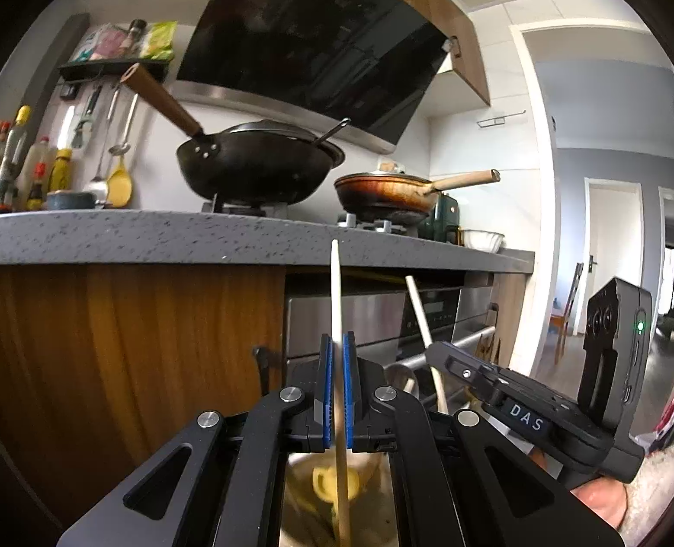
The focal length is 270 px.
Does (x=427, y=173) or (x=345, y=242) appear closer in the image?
(x=345, y=242)

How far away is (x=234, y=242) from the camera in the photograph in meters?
0.224

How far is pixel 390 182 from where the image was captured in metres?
0.637

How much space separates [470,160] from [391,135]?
1.433 feet

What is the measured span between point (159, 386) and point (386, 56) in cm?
109.6

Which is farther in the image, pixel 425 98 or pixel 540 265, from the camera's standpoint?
pixel 425 98

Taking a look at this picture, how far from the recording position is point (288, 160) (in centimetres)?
44.4

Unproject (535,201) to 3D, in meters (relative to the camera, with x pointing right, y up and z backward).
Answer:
(0.823, 0.301, -0.855)

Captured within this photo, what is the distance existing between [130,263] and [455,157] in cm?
139.0

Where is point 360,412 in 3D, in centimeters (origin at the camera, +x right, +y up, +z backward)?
(0.7, -4.2, -7.3)

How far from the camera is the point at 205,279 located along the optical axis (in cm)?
23.8

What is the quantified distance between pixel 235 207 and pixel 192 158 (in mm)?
146

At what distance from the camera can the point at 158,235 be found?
0.183m

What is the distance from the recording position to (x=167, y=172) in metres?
0.626

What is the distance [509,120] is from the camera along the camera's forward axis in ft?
2.925

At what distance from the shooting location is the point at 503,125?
92.3 cm

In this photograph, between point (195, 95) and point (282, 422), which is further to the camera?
point (195, 95)

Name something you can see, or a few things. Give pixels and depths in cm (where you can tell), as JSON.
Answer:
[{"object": "round utensil holder", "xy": [303, 506]}, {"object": "pale wooden chopstick", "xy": [336, 293]}, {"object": "speckled grey counter", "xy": [166, 241], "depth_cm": 18.8}, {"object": "black wok", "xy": [257, 168], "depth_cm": 42.8}, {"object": "brown frying pan", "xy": [387, 192], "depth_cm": 64.7}]
